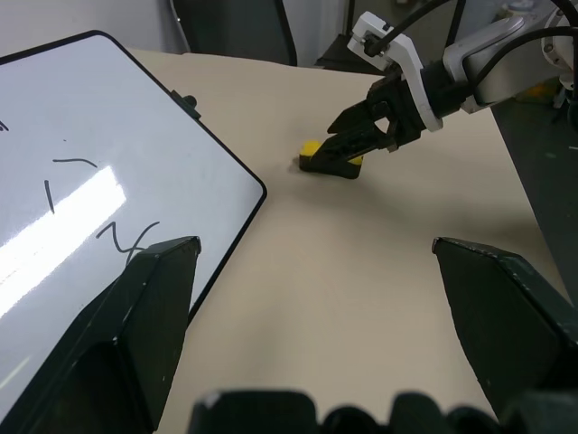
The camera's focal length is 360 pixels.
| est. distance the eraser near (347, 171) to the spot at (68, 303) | 0.275m |
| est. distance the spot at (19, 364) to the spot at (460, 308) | 0.187m |
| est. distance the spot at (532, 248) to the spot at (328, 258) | 0.184m |
